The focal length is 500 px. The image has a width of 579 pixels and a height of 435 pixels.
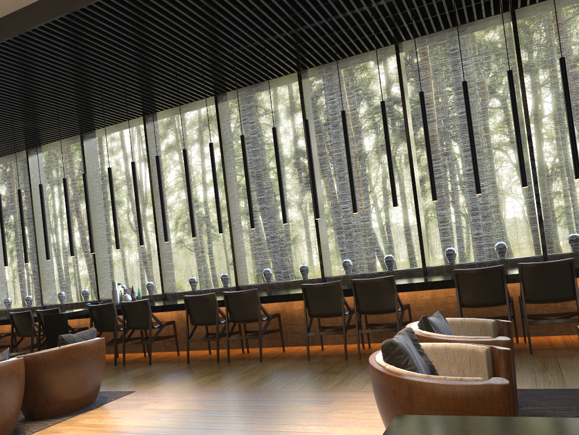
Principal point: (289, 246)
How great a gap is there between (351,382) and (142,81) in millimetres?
5387

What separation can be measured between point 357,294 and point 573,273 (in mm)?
2008

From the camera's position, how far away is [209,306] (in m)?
6.04

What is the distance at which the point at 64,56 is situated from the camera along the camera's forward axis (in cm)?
630

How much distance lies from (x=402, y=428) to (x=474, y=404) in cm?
43

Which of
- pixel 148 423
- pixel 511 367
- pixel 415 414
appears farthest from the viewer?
pixel 148 423

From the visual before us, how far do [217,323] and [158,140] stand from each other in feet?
13.9

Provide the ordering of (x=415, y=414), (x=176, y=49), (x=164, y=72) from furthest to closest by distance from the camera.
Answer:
(x=164, y=72) → (x=176, y=49) → (x=415, y=414)

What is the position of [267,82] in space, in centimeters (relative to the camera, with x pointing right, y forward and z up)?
(-35, 791, 259)

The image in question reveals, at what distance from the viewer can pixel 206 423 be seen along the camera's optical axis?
11.8 feet

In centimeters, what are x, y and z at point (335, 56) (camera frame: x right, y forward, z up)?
(67, 733, 279)

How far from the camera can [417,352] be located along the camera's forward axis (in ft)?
7.79

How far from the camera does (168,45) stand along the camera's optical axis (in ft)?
20.5

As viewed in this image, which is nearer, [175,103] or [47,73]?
[47,73]

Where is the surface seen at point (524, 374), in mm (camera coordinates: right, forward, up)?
(1836, 3912, -990)

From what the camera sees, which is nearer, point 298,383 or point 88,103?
point 298,383

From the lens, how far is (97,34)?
5845 millimetres

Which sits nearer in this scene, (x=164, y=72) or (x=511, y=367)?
(x=511, y=367)

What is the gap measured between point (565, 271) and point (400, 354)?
10.1 feet

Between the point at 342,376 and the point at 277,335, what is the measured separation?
208 centimetres

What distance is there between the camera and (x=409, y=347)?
2.25m

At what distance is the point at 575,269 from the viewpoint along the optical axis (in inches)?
175

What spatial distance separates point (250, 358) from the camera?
19.5ft
